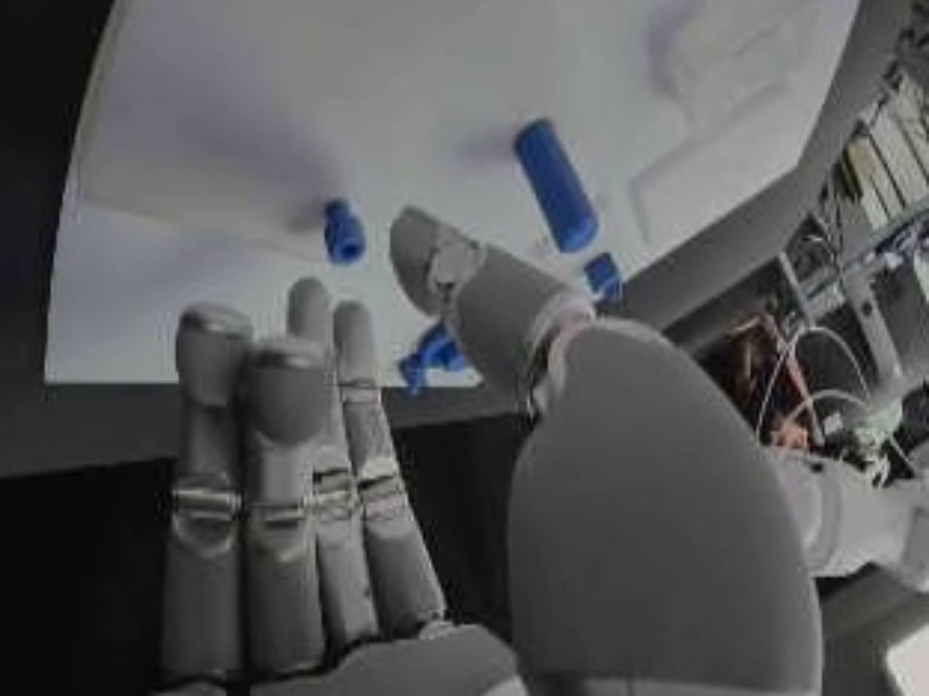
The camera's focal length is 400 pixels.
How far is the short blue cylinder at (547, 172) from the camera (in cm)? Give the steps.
Actual span ≈ 4.1 cm
Opposite edges: (525, 127), (584, 244)
Span in pixels = sqrt((584 - 525)^2 + (244 - 127)^2) = 131 px
Distance from the camera = focal length * actual span / span in pixels = 400 * 4.1 / 131 = 12.5 cm
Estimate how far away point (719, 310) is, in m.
1.165
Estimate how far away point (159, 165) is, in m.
0.087
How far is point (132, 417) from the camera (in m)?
0.206
